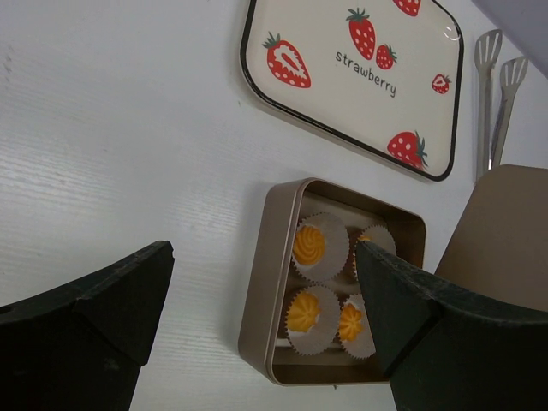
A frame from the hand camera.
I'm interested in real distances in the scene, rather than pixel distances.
1. What's the as-the-crow-flies distance from point column 348, row 82 to point column 361, row 115? Reply in plain English.
4.2 cm
2. What's the as-the-crow-flies distance from the tin near column 261, row 295 to point column 366, row 347? Reply in plain English.
15.3 cm
3. What's the as-the-crow-flies distance from point column 122, row 273 to point column 96, row 43? Reply in plain English.
24.4 cm
4. What's the as-the-crow-flies distance from point column 467, row 366 to point column 179, row 396? Reply in plain English.
28.4 cm
5. is the tin near column 261, row 295 behind point column 467, row 366 depth-wise
Yes
6. Checking: how far is point column 361, row 115 from my camera right now? Reply in plain English.
About 41.3 cm.
